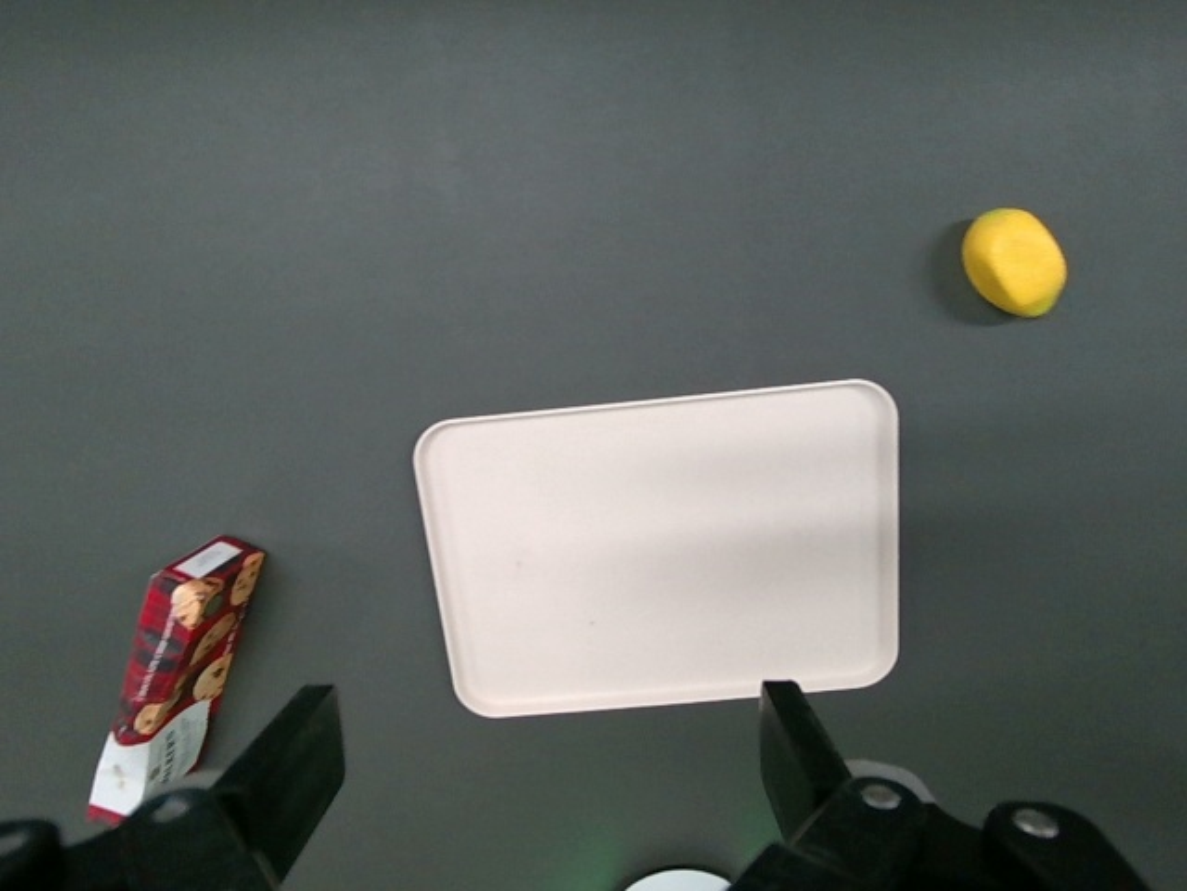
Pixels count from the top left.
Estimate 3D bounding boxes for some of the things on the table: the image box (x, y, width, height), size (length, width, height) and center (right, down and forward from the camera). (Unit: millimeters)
1. yellow lemon: [963, 208, 103, 109]; [81, 55, 40]; [292, -128, 507] mm

